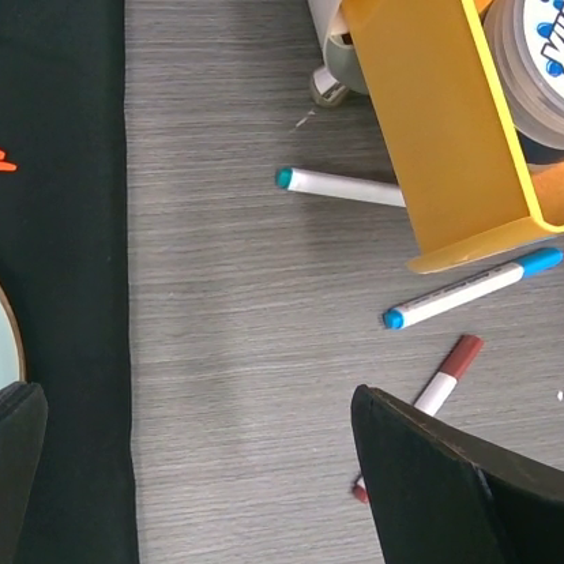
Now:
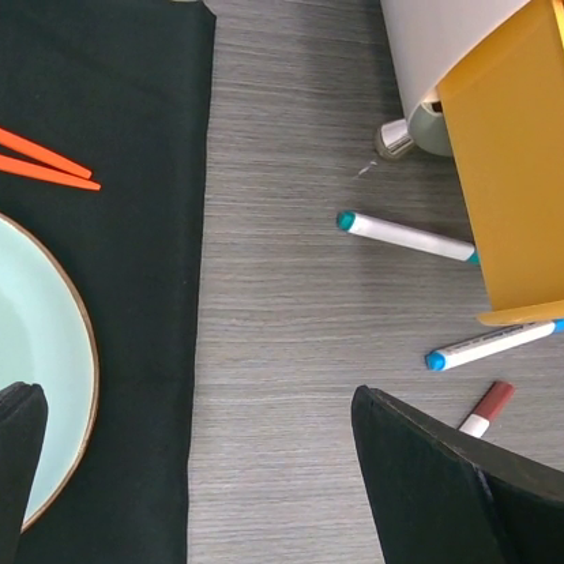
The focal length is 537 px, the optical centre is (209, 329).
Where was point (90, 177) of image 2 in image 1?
[4, 158]
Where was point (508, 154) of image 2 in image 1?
[414, 79]
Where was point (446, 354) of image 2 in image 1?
[403, 311]
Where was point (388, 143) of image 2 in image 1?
[323, 90]
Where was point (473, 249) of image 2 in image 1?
hidden
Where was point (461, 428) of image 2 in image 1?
[427, 388]
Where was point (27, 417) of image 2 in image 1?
on the gripper
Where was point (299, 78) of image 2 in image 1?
[223, 29]
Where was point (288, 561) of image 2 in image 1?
[248, 541]
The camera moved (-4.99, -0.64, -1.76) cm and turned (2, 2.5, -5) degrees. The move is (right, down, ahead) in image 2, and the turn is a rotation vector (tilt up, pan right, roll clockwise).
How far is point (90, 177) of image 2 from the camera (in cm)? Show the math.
In image 1: (4, 158)
Lens distortion: small
Corrected for the turn = (4, 158) rotated by (-2, -2.5, 5) degrees = (-6, 157)
Parallax in x = -6 - 90 = -96 px
Pixels from centre = -6 - 209 = -215 px
Depth = (focal length * move right - pixels from centre * move ahead) / parallax = (537 * (-4.99) - (-215) * (-1.76)) / (-96) = (-2679.63 - 378.4) / (-96) = -3058.03 / (-96) = 31.9 cm
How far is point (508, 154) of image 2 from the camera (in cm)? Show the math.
In image 1: (414, 79)
Lens distortion: small
Corrected for the turn = (414, 79) rotated by (-2, -2.5, 5) degrees = (404, 122)
Parallax in x = 404 - 508 = -104 px
Pixels from centre = 404 - 209 = 195 px
Depth = (focal length * move right - pixels from centre * move ahead) / parallax = (537 * (-4.99) - 195 * (-1.76)) / (-104) = (-2679.63 - (-343.2)) / (-104) = -2336.43 / (-104) = 22.5 cm
